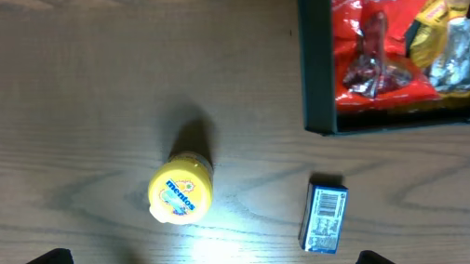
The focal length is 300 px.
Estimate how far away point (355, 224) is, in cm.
35.6
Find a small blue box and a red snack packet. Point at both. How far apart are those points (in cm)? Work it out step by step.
Small blue box: at (327, 197), depth: about 32.8 cm
Red snack packet: at (382, 83), depth: about 28.0 cm
Difference across the image: about 11.8 cm
Depth difference = 32.8 - 28.0 = 4.8 cm
Total distance = sqrt(difference across the image^2 + depth difference^2) = sqrt(11.8^2 + 4.8^2) = 12.7 cm
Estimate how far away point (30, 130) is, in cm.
34.5
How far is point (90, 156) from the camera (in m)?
0.348
